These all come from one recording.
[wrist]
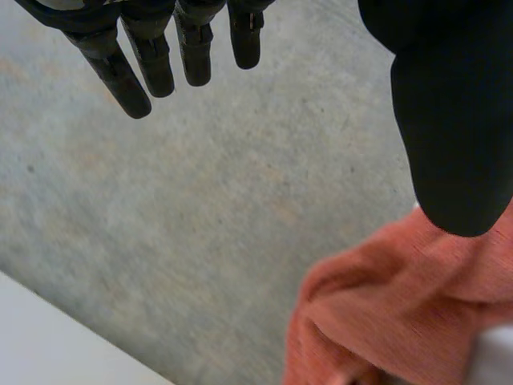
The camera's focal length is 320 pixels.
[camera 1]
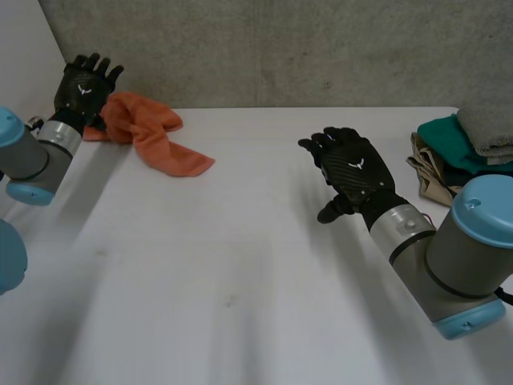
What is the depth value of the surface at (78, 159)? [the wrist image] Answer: The depth is 421 mm.
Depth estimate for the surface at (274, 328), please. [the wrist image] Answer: It's roughly 412 mm from the lens.
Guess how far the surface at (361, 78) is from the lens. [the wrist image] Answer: The depth is 458 mm.
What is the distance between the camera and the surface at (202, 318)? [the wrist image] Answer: I'd estimate 407 mm.
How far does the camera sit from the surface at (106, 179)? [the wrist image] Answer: About 420 mm.
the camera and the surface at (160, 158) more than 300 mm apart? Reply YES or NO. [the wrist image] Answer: YES
